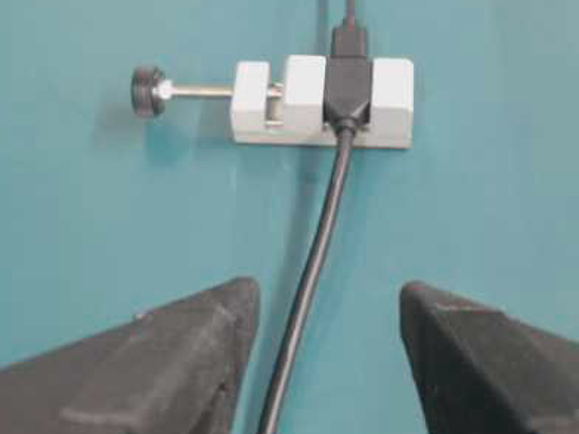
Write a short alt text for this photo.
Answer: Cable connector clamped on a teal surface
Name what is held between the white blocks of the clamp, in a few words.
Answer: a black cable connector
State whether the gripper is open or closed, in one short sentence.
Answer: The gripper is open.
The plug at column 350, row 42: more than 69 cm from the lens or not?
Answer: No
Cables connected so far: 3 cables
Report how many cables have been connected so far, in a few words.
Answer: 3 cables
